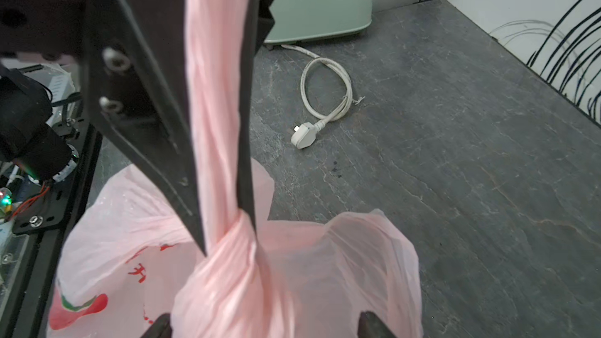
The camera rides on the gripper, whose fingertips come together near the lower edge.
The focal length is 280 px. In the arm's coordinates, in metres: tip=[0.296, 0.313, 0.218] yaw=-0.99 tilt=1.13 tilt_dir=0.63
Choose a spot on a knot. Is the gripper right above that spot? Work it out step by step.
Knot: at (234, 247)
Going straight down, the gripper lands at: (269, 325)
Gap right in the image ≈ -0.006 m
Gap up in the image ≈ 0.011 m
Image right, in the arm's axes = (cos(yaw), sin(yaw)) = (cos(-0.99), sin(-0.99)) = (0.549, -0.836)
Image up, in the arm's axes = (-sin(yaw), cos(yaw)) = (0.836, 0.549)
Move = gap right * image right + gap up * image up = -0.006 * (0.549, -0.836) + 0.011 * (0.836, 0.549) = (0.006, 0.011) m
New position = tip + move = (0.296, 0.313) + (0.006, 0.011) = (0.302, 0.324) m
Length of the move = sqrt(0.006^2 + 0.011^2) = 0.013 m
Lined up (within 0.02 m)? 0.013 < 0.02, so yes
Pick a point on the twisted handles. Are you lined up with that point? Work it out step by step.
Twisted handles: at (212, 91)
Going straight down, the gripper lands at: (269, 325)
Gap right in the image ≈ -0.009 m
Gap up in the image ≈ 0.037 m
Image right, in the arm's axes = (cos(yaw), sin(yaw)) = (cos(-0.99), sin(-0.99)) = (0.549, -0.836)
Image up, in the arm's axes = (-sin(yaw), cos(yaw)) = (0.836, 0.549)
Move = gap right * image right + gap up * image up = -0.009 * (0.549, -0.836) + 0.037 * (0.836, 0.549) = (0.026, 0.028) m
New position = tip + move = (0.296, 0.313) + (0.026, 0.028) = (0.322, 0.341) m
Length of the move = sqrt(0.026^2 + 0.028^2) = 0.038 m
Lined up (within 0.02 m)? 0.038 >= 0.02, so no
